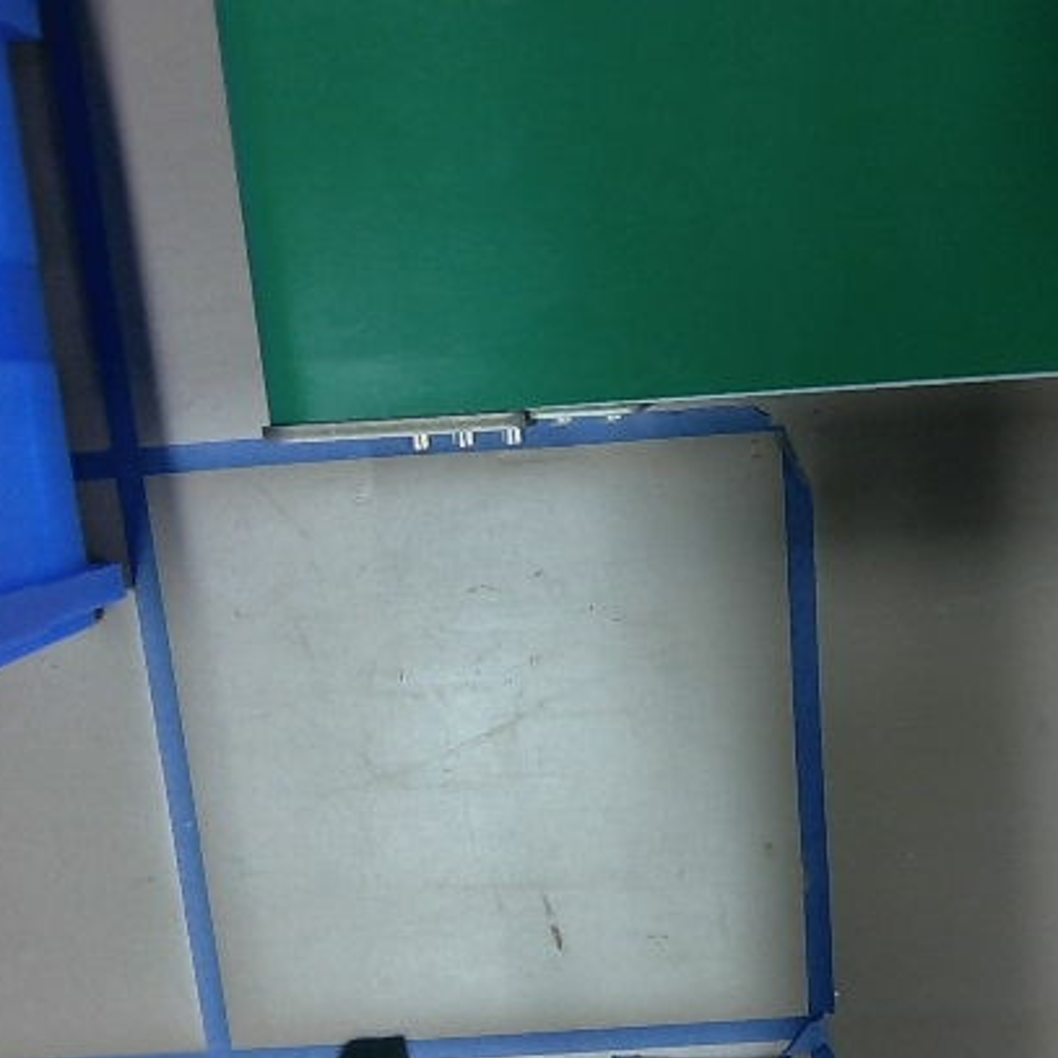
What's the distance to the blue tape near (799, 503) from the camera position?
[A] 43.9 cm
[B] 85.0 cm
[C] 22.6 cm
[A]

